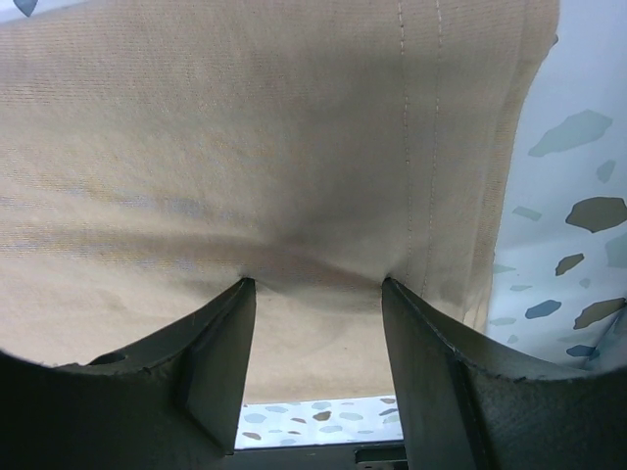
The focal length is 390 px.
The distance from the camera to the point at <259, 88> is 9.1 cm.
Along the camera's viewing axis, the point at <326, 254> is 13.8 cm out.
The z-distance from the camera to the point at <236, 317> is 11.6 cm.
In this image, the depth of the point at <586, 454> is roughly 4.1 cm.
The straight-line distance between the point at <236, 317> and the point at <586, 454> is 9.2 cm.
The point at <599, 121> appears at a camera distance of 10.5 cm.
